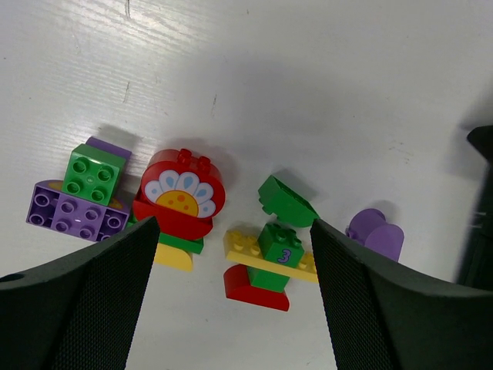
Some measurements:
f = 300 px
Splitting the picture with one vertical line so the green brick @ (281, 248) and the green lego @ (95, 169) land on different sides, which side gets the green lego @ (95, 169): right or left? left
To slide the purple lego @ (382, 237) away from the centre of the photo, which side of it should I push, right or left? left
After a horizontal flip of the picture, which one should I tell a viewer is the leftmost, the purple lego @ (382, 237) or the green brick @ (281, 248)? the purple lego
Swinging the camera to the right, is the green lego @ (95, 169) lost from view later or earlier than the middle of the current shot? earlier
